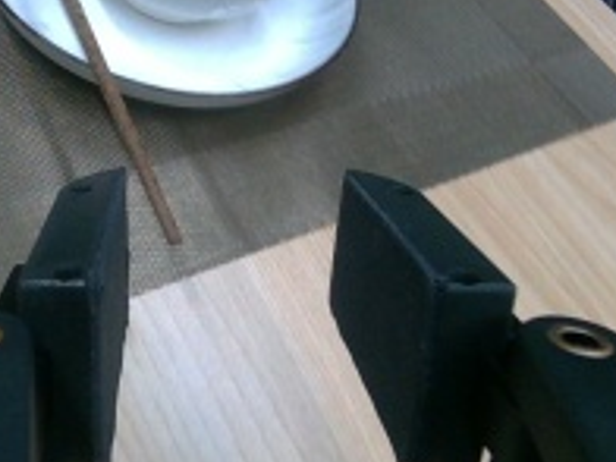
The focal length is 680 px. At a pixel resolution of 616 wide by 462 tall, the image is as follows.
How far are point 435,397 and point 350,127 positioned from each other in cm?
25.2

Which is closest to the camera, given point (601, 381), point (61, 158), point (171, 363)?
point (601, 381)

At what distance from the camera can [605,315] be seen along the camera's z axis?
0.326 metres

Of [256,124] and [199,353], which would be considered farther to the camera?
[256,124]

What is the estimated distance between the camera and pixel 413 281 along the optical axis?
0.085 m

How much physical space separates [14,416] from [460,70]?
0.355 metres

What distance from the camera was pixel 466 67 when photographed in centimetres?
38.4

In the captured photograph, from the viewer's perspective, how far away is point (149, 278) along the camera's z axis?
247 millimetres

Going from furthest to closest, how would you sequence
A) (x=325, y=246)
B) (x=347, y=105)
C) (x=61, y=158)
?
(x=347, y=105), (x=325, y=246), (x=61, y=158)

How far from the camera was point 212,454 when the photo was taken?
0.737ft

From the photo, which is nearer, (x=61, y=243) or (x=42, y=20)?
(x=61, y=243)

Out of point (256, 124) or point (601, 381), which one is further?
point (256, 124)

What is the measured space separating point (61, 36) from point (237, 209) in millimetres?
106

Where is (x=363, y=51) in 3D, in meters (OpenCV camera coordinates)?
(0.027, -0.092, 0.359)

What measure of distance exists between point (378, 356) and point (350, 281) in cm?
1.4

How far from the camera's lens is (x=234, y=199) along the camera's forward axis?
11.04 inches

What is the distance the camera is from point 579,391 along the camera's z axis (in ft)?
0.230

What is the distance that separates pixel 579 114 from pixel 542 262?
4.36 inches

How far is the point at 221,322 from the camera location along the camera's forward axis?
0.821 ft

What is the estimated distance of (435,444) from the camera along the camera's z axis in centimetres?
8.7

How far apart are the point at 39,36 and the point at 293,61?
11.7 centimetres

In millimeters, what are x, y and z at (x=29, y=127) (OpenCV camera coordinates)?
(-112, -42, 259)

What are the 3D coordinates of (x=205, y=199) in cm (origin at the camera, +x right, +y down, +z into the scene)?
(-4.2, -1.3, 27.5)
